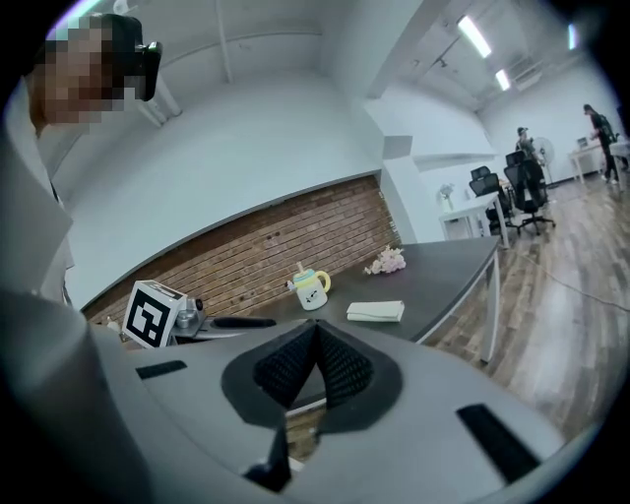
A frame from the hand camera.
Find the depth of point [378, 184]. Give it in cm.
135 cm.
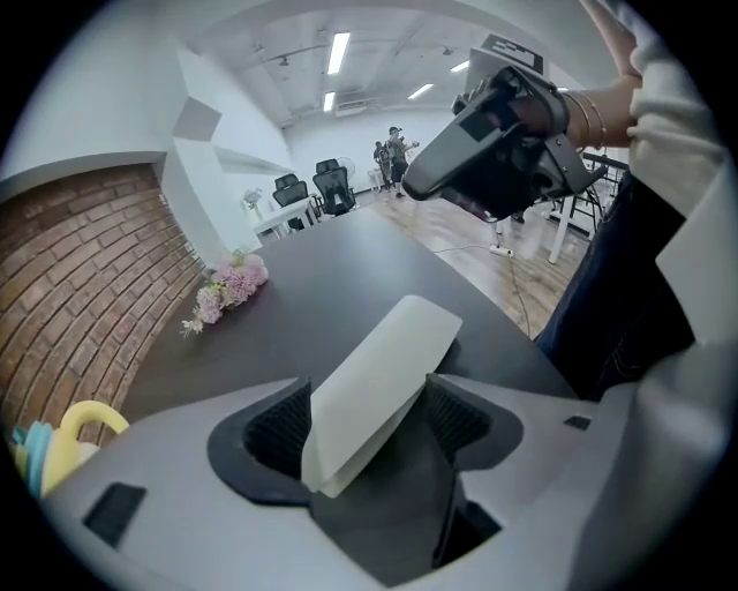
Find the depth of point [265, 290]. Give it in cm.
32 cm.
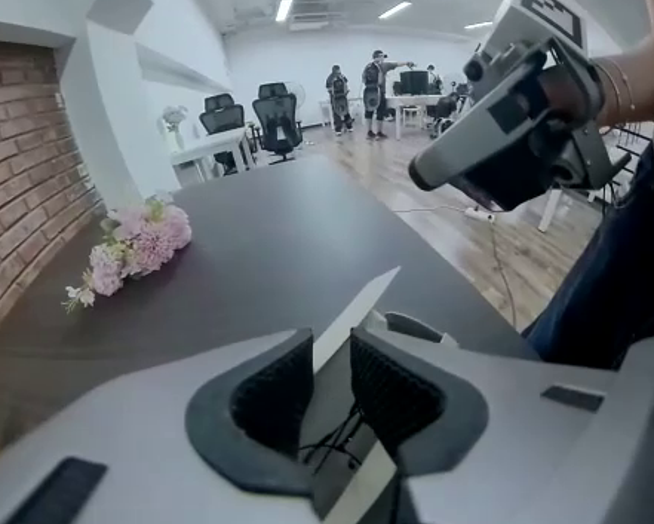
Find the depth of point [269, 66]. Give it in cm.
365 cm.
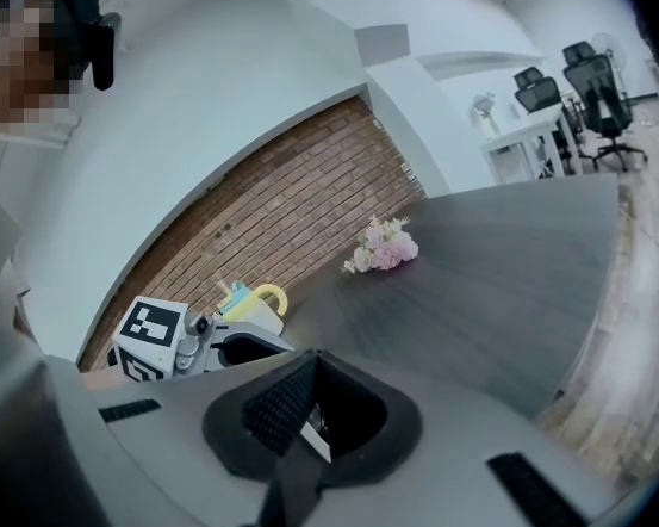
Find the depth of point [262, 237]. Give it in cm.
91 cm.
